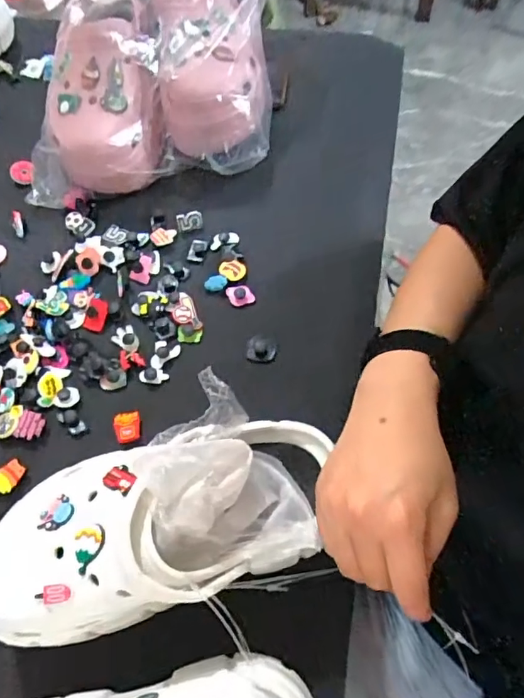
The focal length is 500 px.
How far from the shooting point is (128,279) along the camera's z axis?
1.625 feet

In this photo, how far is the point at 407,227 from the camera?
151.3 cm

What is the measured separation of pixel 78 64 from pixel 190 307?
0.27 meters

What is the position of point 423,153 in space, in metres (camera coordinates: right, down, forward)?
(0.509, -0.618, 1.575)

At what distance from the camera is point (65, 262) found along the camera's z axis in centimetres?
50.5

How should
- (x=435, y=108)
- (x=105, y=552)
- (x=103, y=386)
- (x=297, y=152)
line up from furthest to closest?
(x=435, y=108) > (x=297, y=152) > (x=103, y=386) > (x=105, y=552)

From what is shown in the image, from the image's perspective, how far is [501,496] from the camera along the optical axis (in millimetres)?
474

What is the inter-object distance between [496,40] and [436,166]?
1.14 m

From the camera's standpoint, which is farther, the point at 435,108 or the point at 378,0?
the point at 378,0

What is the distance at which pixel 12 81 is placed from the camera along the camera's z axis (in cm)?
65.2

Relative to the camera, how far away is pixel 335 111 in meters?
0.61

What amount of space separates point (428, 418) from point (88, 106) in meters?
0.44

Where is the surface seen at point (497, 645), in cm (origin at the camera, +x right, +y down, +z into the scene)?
(21.3, 26.8, 45.1)

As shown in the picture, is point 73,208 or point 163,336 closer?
point 163,336

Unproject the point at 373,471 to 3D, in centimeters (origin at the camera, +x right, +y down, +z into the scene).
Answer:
(6.4, 7.1, 28.8)

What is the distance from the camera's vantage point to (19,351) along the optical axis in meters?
0.46

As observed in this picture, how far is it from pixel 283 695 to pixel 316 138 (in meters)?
0.55

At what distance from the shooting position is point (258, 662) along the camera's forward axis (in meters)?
0.30

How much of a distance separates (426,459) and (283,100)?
19.13 inches

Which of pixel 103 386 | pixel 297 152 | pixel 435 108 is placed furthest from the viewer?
pixel 435 108

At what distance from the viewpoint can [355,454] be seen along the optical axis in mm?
304

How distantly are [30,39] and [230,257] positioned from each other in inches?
19.25

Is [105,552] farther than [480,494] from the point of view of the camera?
No
